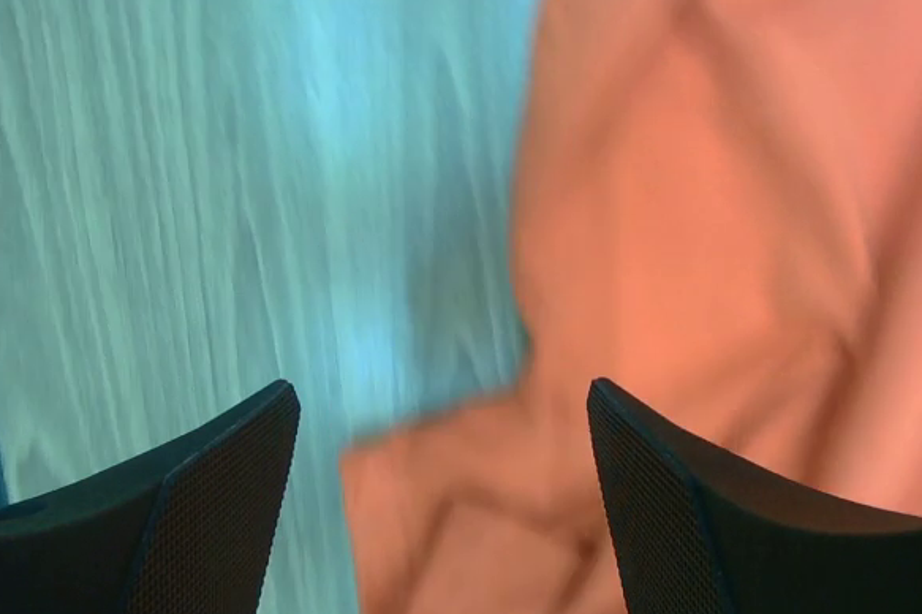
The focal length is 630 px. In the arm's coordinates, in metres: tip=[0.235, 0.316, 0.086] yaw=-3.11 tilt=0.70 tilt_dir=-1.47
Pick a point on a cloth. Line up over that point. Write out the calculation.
Cloth: at (737, 233)
Going straight down, the gripper lands at: (456, 340)
Gap right in the picture ≈ 0.087 m
Gap up in the picture ≈ 0.034 m
Picture right, in the arm's axes = (cos(yaw), sin(yaw)) = (cos(-3.11), sin(-3.11)) = (-1.000, -0.032)
Picture up, in the arm's axes = (-sin(yaw), cos(yaw)) = (0.032, -1.000)
Move = gap right × picture right + gap up × picture up = 0.087 × (-1.000, -0.032) + 0.034 × (0.032, -1.000) = (-0.086, -0.037) m
Goal = tip + move = (0.235, 0.316) + (-0.086, -0.037) = (0.149, 0.279) m
Distance to move = √((-0.086)² + (-0.037)²) = 0.094 m
Lined up before moving (within 0.02 m)? 0.094 ≥ 0.02, so no
